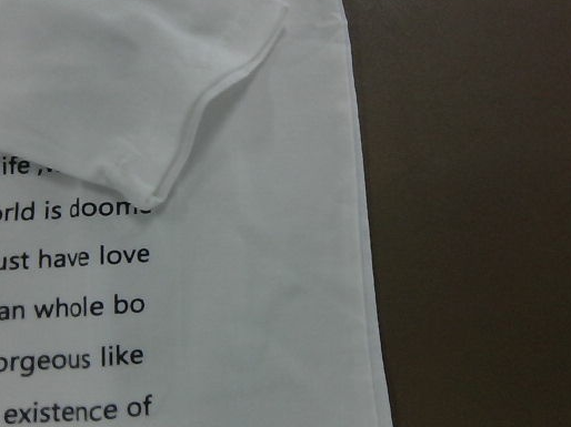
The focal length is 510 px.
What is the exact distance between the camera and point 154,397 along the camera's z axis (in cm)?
23.2

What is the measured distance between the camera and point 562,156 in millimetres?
239

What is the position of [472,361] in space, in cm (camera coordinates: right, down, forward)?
(8.3, 6.6, 22.9)

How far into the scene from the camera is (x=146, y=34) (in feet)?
0.835

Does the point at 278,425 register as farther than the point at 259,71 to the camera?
No

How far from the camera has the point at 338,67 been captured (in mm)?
248

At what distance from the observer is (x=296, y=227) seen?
0.783ft

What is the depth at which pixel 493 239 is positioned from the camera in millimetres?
235

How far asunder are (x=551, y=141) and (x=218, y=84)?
0.162 m

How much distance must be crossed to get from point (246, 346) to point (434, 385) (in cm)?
8.5

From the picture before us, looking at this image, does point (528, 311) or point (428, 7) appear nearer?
point (528, 311)

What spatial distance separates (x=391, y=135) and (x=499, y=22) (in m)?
0.080

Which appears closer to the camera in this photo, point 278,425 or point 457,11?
point 278,425

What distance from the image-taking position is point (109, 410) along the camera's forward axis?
23.2 cm

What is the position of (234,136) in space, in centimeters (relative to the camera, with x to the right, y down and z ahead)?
(-2.4, -3.7, 24.5)

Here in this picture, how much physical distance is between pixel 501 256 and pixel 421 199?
0.045 m

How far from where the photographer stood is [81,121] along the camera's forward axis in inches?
9.79

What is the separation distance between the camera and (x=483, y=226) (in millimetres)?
236

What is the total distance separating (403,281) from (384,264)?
0.011m

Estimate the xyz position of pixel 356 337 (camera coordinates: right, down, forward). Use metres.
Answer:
(0.032, 0.056, 0.231)

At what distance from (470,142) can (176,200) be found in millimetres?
142
